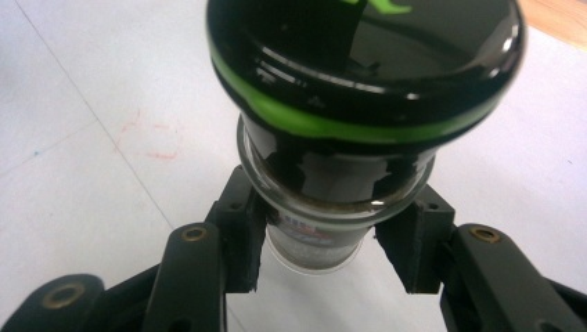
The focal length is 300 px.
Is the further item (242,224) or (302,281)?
(302,281)

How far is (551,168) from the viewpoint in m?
0.17

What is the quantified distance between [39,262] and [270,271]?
0.408ft

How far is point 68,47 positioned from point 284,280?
0.819 ft

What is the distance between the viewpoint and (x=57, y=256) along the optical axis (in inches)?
6.32

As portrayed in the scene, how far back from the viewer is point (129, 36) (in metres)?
0.24

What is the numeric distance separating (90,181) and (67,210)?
2.0 centimetres

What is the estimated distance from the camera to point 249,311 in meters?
0.14

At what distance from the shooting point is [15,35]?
0.814 feet

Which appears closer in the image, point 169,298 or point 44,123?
point 169,298

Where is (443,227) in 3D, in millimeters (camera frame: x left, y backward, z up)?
(-36, -72, -15)

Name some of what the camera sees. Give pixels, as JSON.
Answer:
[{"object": "jar", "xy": [360, 116]}]

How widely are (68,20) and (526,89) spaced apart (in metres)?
0.36

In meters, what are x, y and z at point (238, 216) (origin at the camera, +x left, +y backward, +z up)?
(0.013, -0.071, -0.012)

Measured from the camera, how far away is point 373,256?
0.15m

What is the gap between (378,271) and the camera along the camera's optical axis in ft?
0.50

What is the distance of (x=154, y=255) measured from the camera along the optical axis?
159mm

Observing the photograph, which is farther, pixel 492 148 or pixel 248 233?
pixel 492 148
